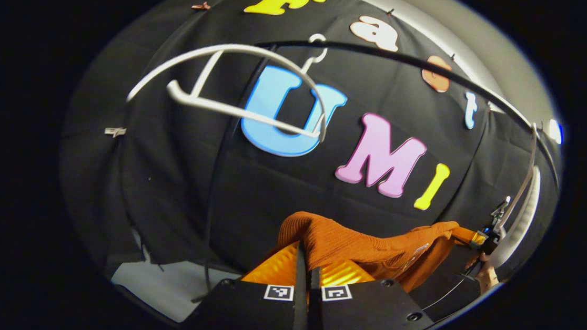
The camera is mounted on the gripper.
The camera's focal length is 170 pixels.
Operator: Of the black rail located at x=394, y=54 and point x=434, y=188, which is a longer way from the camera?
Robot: Point x=434, y=188.
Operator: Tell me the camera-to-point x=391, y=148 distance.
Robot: Approximately 579 mm.
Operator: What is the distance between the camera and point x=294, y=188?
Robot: Approximately 612 mm.
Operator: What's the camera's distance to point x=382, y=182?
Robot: Approximately 628 mm.
